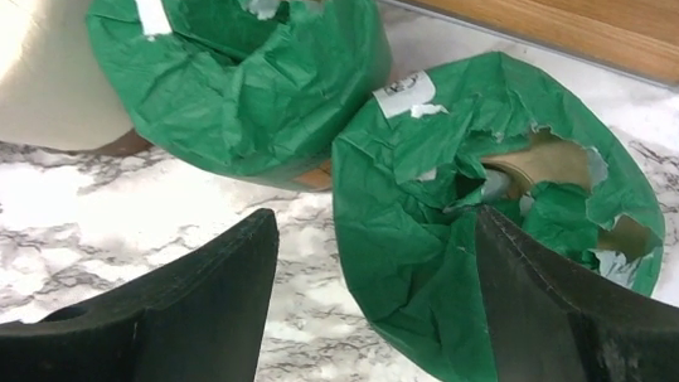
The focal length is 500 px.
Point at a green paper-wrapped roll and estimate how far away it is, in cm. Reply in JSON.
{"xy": [467, 121], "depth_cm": 15.1}
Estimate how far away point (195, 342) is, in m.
0.089
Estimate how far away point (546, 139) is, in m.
0.163
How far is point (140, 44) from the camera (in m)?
0.179
